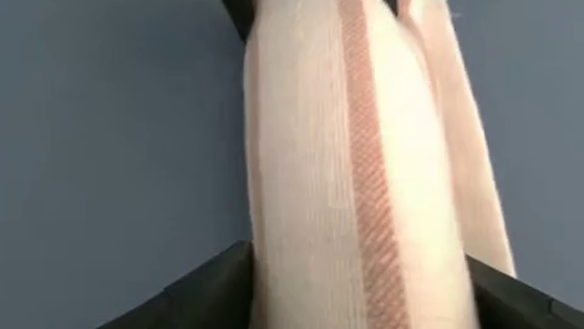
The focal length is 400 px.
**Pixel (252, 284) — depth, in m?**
0.097m.

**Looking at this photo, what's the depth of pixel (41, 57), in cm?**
15.1cm.

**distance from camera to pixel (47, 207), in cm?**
12.8cm.

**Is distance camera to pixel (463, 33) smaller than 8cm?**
Nope.

